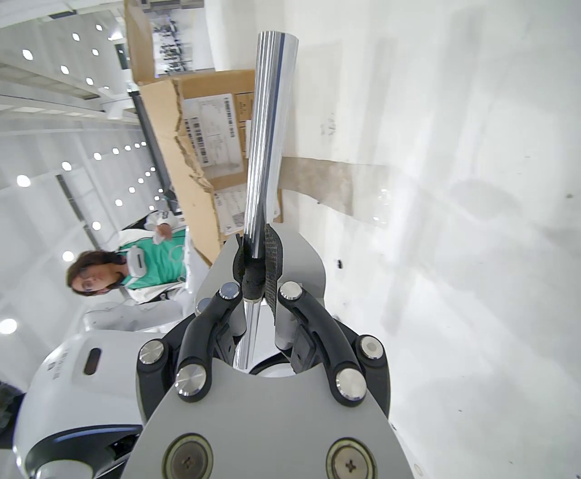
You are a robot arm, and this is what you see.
Tell me how far into the scene the spot at (x=94, y=396) sits, measured from the camera. Answer in m. A rough figure will do. Reply in plain English.
Estimated at 0.38 m.
Given the spot at (x=422, y=179) and the spot at (x=100, y=258), return the one closer to the camera. Reply in plain English.
That's the spot at (x=422, y=179).
Order the spot at (x=100, y=228) and the spot at (x=75, y=421) by distance to the camera: which is closest? Reply in plain English.
The spot at (x=75, y=421) is in front.
Compute the depth of the spot at (x=440, y=227) in camera coordinates. Answer in m. A rough figure will do. Reply in plain English.
About 0.11 m from the camera.
